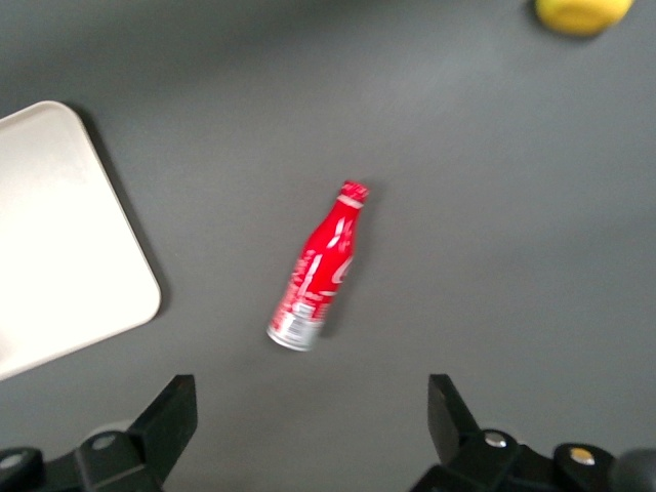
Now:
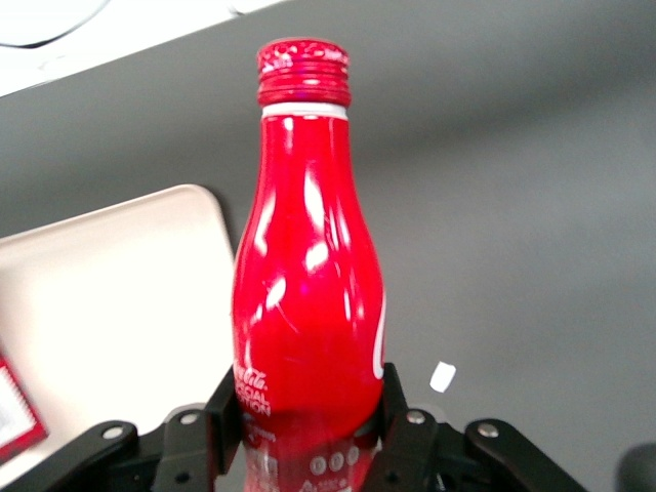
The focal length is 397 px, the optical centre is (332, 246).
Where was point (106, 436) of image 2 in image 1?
on the gripper
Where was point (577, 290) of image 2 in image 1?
[427, 161]
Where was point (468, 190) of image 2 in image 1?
[314, 74]
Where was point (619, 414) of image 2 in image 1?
[475, 272]
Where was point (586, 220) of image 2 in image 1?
[430, 92]
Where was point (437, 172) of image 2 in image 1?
[281, 60]
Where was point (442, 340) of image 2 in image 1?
[307, 223]
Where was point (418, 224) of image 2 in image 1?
[270, 115]
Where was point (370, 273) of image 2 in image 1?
moved
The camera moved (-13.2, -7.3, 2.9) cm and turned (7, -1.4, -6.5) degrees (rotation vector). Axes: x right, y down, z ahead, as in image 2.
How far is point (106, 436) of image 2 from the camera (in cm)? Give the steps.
In image 1: it moves with the camera, so can't triangulate
Estimated depth ≈ 9.8 cm
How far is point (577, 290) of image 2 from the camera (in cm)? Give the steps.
In image 1: (427, 161)
Lens distortion: small
Without the rotation = (427, 161) rotated by (-7, 1.4, 6.5) degrees = (442, 222)
Parallax in x = 442 - 577 = -135 px
Pixels from centre = 442 - 332 = 110 px
Depth = (focal length * move right - pixels from centre * move ahead) / parallax = (397 * (-13.2) - 110 * 2.9) / (-135) = (-5240.4 - 319) / (-135) = -5559.4 / (-135) = 41.2 cm
